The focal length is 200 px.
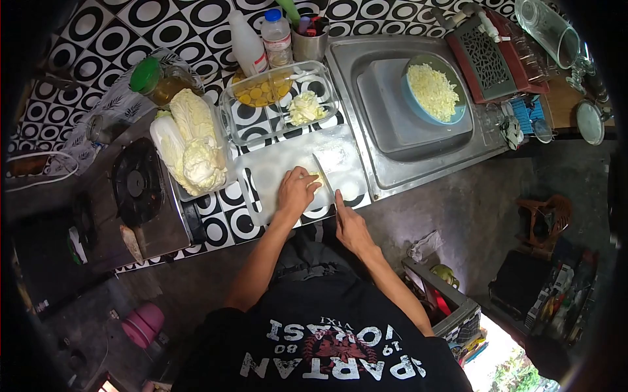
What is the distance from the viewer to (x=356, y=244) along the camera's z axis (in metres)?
0.424

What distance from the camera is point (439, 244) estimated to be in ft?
4.736

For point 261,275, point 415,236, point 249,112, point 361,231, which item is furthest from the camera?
point 415,236

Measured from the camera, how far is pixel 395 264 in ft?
4.711

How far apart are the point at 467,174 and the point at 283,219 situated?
1700 mm

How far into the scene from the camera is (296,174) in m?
0.466

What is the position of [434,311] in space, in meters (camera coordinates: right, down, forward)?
(0.755, 0.729, 0.956)

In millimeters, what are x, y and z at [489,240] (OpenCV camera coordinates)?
(1706, 433, 1384)

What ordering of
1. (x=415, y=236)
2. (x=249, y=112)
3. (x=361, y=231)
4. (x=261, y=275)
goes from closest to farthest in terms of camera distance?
1. (x=261, y=275)
2. (x=361, y=231)
3. (x=249, y=112)
4. (x=415, y=236)

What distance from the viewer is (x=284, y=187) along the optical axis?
1.521ft

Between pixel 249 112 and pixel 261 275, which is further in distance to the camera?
pixel 249 112

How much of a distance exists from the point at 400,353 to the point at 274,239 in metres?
0.316

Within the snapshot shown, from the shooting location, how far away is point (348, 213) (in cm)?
45.6

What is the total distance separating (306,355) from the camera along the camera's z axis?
0.208m

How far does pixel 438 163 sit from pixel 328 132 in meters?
0.353

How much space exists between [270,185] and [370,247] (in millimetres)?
293

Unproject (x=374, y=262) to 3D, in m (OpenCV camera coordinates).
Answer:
(0.128, 0.140, 0.403)

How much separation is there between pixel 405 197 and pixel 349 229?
44.55 inches

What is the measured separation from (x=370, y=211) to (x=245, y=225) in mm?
1048

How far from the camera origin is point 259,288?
35.3 cm

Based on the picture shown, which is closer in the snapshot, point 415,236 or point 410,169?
point 410,169

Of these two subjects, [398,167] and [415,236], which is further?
[415,236]

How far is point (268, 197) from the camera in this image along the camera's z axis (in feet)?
1.726
